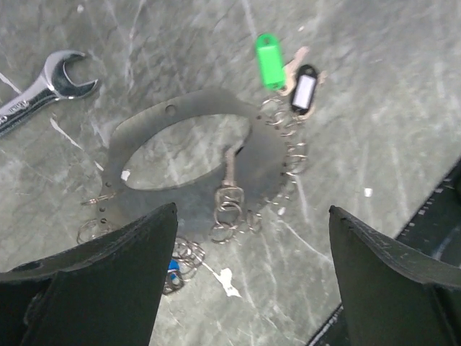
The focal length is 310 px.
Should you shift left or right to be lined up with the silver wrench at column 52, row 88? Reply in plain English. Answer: To bring the tool in line with the silver wrench at column 52, row 88, nudge it left.
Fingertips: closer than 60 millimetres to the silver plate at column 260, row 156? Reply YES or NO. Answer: NO
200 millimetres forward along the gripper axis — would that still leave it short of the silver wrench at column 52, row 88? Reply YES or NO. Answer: NO
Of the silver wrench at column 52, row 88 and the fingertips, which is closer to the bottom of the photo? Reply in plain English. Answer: The fingertips are closer to the bottom edge than the silver wrench at column 52, row 88.
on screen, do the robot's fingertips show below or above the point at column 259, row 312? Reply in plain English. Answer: In the image, the robot's fingertips are above the point at column 259, row 312.
